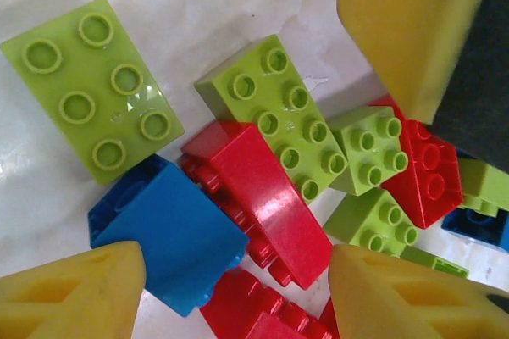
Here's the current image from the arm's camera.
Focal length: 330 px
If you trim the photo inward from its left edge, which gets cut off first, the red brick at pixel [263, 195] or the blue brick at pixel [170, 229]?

the blue brick

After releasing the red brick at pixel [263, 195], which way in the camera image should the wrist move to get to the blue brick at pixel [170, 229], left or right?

left

